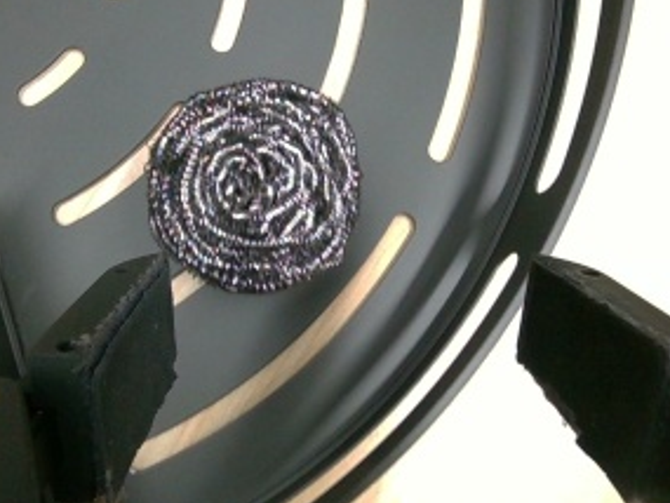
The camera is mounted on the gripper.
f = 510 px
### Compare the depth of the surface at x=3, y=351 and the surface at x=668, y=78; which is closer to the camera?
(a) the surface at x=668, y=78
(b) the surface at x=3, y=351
b

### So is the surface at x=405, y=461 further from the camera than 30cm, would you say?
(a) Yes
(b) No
b

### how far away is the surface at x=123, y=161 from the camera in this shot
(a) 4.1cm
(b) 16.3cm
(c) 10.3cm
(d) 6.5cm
b

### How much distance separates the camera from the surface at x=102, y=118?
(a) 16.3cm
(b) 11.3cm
a

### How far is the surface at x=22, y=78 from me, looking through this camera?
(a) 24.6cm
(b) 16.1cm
b

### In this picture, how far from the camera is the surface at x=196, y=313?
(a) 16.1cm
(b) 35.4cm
a

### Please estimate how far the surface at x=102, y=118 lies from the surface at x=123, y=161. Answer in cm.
1.6cm

